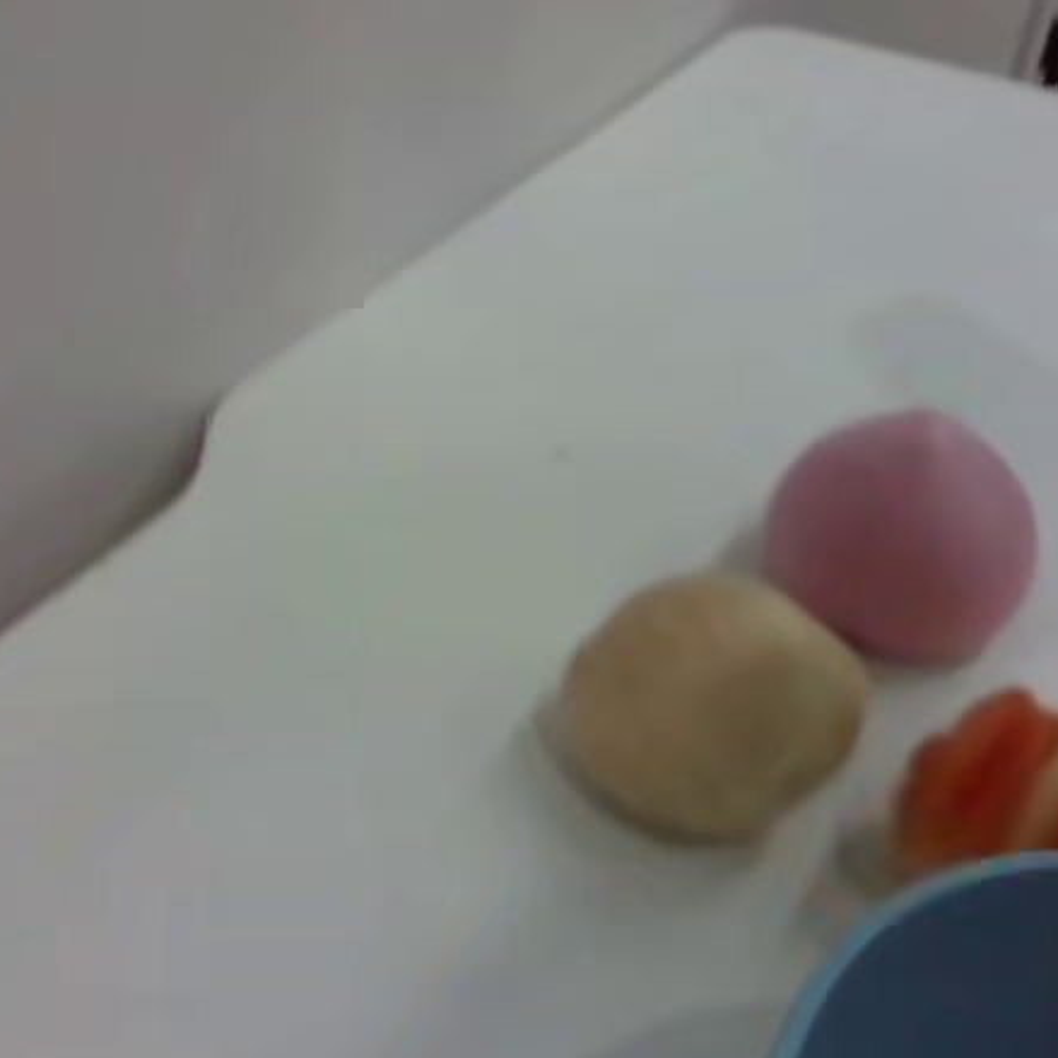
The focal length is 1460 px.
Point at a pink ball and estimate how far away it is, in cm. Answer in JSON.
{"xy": [902, 531], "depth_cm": 34.0}
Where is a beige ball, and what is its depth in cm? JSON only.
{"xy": [714, 704], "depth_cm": 29.3}
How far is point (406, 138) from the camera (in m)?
0.47
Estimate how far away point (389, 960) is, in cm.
29.5
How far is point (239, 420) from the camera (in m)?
0.44
